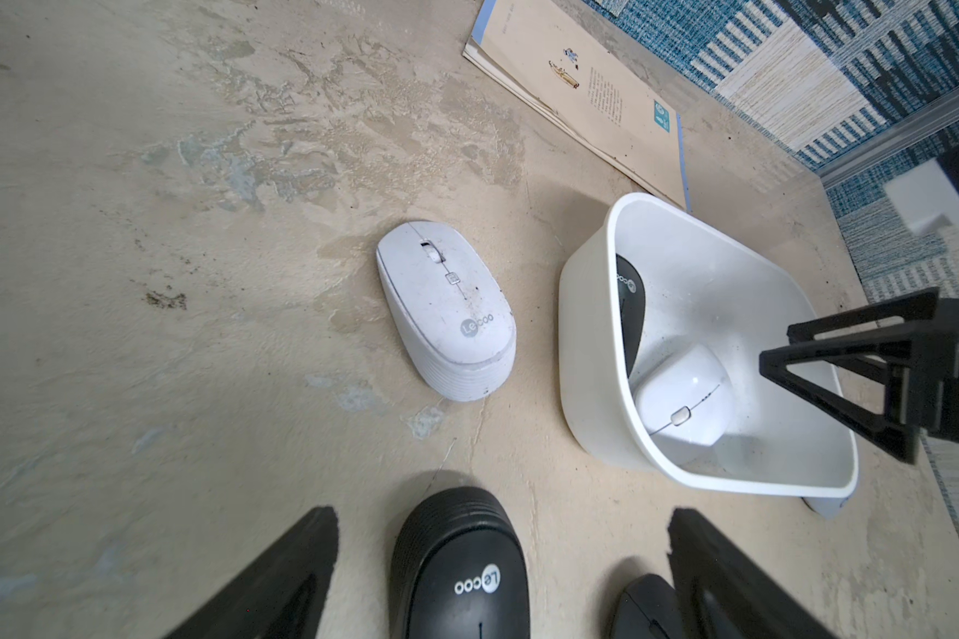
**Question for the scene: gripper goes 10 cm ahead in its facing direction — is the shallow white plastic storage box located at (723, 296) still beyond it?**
Yes.

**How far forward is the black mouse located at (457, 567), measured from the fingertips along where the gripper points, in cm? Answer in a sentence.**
Looking down the gripper's axis, the fingertips are behind the black mouse located at (457, 567) by 2.6 cm.

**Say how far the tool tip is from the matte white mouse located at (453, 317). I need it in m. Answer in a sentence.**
The distance from the fingertips to the matte white mouse located at (453, 317) is 0.103 m.

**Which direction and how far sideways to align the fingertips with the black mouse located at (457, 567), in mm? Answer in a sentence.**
The lateral move that lines the hand up with the black mouse located at (457, 567) is 21 mm left.

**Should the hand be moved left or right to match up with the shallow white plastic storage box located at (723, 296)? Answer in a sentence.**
In the photo, the shallow white plastic storage box located at (723, 296) is found to the right of the gripper.

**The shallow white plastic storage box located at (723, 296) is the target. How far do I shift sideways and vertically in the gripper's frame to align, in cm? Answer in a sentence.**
It's 19.1 cm right and 4.3 cm down in the gripper's frame.

